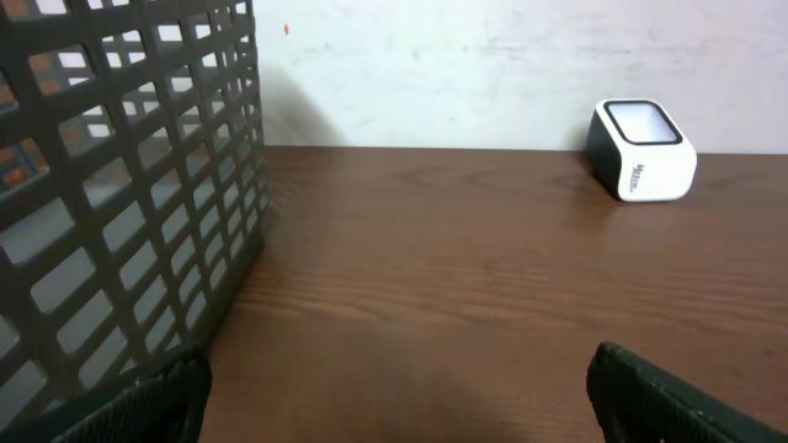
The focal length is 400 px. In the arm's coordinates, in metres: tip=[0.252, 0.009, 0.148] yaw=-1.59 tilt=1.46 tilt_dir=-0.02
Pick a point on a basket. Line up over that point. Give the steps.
Basket: pixel (123, 185)
Spot straight below the gripper: below the image
Gap right in the image ~ -0.124 m
Gap up in the image ~ 0.098 m
Image right, in the arm's axes = (cos(yaw), sin(yaw)) = (cos(-1.59), sin(-1.59)) = (-0.019, -1.000)
Image up, in the arm's axes = (-sin(yaw), cos(yaw)) = (1.000, -0.019)
Move = gap right * image right + gap up * image up = -0.124 * (-0.019, -1.000) + 0.098 * (1.000, -0.019) = (0.100, 0.122) m
New position = tip + move = (0.252, 0.009) + (0.100, 0.122) = (0.352, 0.131) m
Distance to move = sqrt(0.100**2 + 0.122**2) = 0.158 m
Lined up before the move (within 0.02 m)? 0.158 >= 0.02, so no
